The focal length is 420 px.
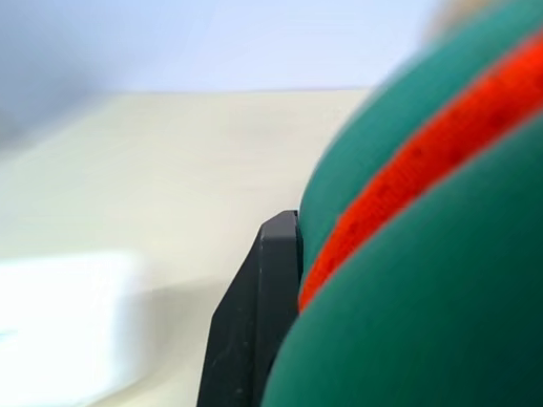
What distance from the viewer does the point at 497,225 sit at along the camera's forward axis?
60mm

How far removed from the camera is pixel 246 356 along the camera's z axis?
0.218 ft

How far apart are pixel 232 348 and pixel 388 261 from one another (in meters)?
0.03

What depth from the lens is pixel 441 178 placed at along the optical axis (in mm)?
65

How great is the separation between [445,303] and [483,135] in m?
0.03

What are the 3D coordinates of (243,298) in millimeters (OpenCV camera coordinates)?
(-5, 17, 75)

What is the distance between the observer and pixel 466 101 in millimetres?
66

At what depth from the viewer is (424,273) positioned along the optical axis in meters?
0.06

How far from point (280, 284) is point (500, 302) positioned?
0.04 metres

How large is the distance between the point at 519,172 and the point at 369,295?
2.9 centimetres

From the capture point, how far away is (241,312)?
0.07m

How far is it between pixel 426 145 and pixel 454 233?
0.01 meters

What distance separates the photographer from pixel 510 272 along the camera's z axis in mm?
58

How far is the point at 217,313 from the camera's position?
73mm

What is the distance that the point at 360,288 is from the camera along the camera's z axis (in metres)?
0.06

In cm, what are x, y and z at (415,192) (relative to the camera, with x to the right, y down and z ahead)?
(2.3, -0.2, 6.6)

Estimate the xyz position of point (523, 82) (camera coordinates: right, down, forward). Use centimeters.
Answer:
(4.0, -1.9, 6.4)
